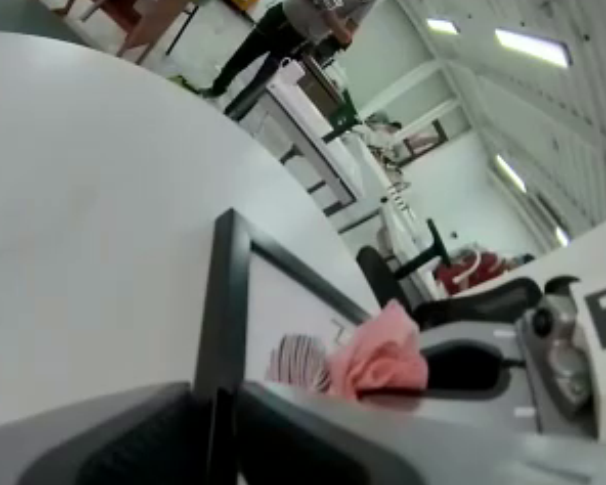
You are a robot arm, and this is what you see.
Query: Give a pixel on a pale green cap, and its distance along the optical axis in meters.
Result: Not in frame
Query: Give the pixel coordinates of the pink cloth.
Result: column 381, row 357
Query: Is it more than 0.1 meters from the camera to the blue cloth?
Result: Not in the image
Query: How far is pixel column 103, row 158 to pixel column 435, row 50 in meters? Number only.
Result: 7.28
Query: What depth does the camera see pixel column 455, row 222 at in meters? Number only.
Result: 6.53
